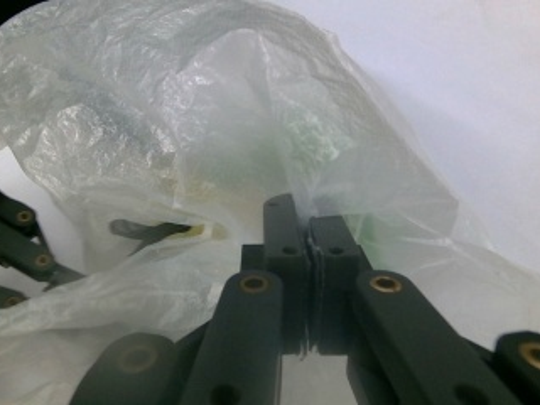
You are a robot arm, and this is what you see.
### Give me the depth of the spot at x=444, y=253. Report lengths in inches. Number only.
7.9

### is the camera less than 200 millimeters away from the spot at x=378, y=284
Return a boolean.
true

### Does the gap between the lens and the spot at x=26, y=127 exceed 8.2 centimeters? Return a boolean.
true

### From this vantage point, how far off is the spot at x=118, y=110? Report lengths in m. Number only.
0.188

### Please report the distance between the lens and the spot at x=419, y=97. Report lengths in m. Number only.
0.269

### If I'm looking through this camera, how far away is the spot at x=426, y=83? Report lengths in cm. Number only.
27.4

